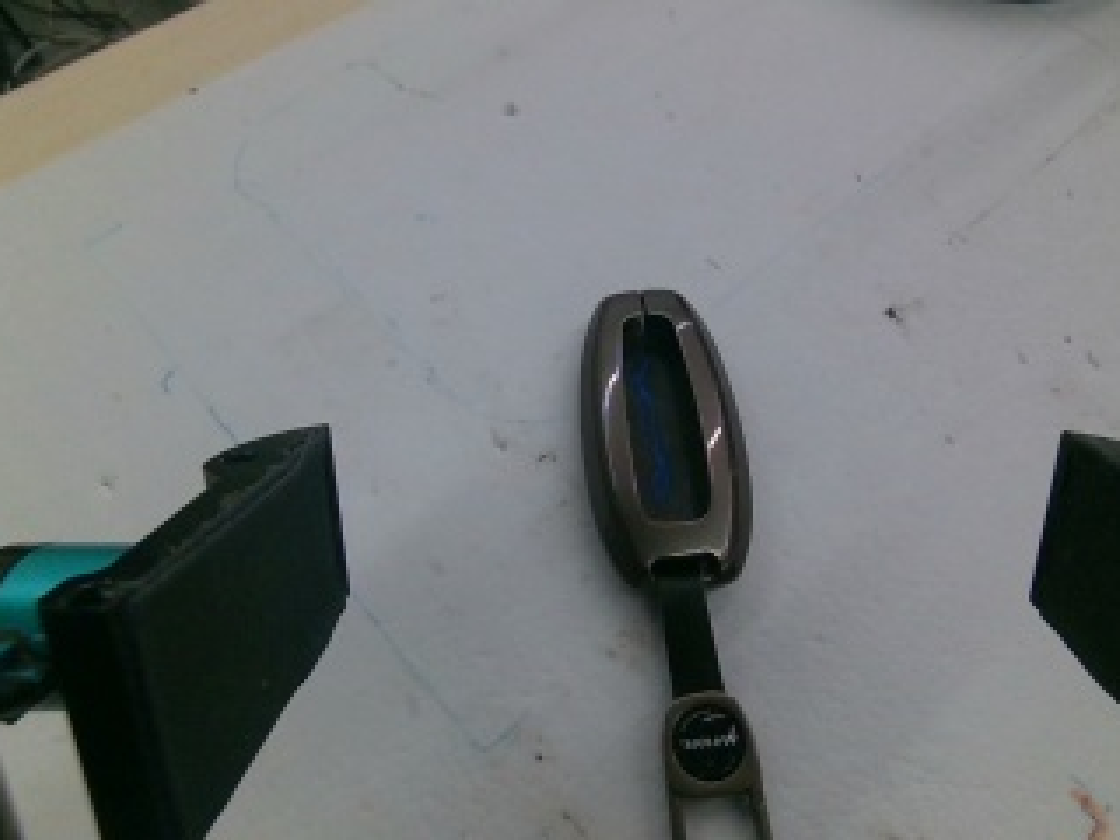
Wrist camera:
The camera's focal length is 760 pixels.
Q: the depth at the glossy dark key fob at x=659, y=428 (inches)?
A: 8.1 inches
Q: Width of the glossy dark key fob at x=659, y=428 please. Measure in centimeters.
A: 4.1 centimeters
